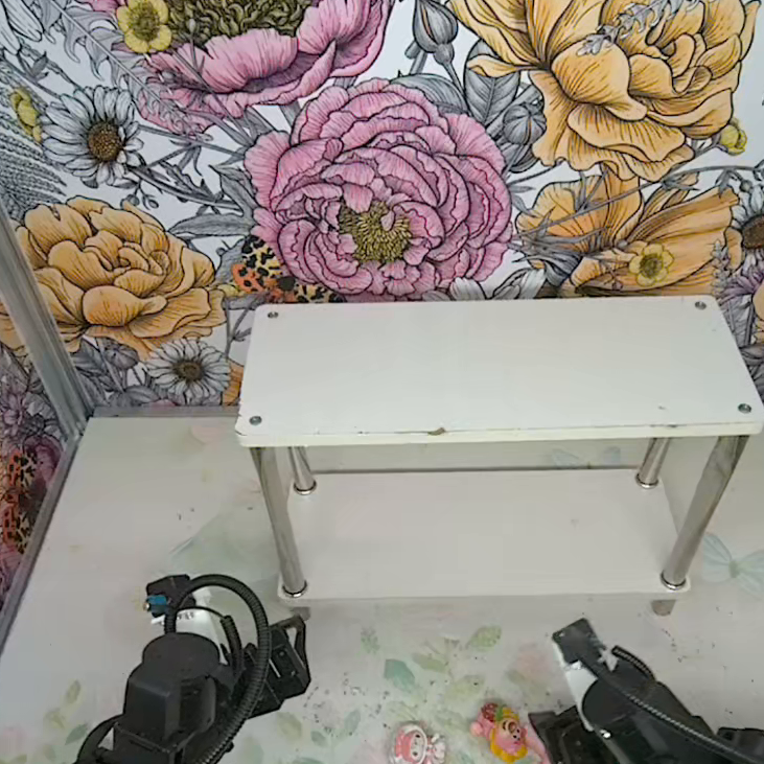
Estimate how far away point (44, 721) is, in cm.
90.8
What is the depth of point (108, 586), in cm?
101.9
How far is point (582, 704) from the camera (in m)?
0.713
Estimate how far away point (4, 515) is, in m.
1.056
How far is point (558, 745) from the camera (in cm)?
72.9
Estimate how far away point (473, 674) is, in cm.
94.9
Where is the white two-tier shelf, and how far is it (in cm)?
(552, 448), 117.0 cm
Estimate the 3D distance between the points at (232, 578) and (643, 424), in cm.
39.3
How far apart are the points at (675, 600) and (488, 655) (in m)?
0.247
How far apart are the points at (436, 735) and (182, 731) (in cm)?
36.3
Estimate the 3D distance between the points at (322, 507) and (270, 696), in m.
0.401
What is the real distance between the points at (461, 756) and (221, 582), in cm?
39.7
